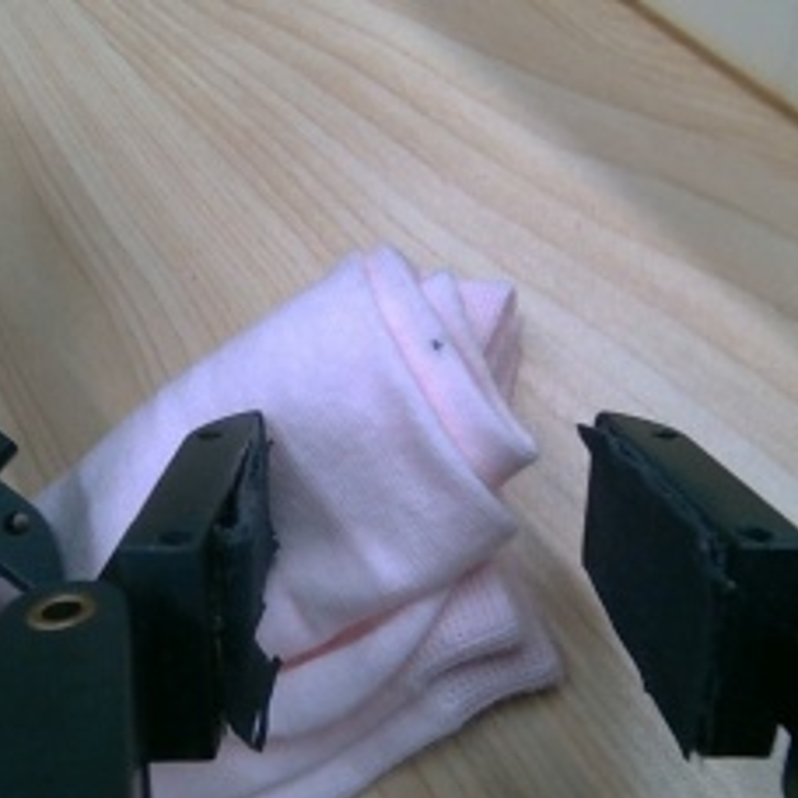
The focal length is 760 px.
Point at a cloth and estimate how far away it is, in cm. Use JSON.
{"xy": [376, 365], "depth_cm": 8.9}
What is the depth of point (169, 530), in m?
0.06
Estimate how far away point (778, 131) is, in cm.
15.5
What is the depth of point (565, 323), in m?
0.14
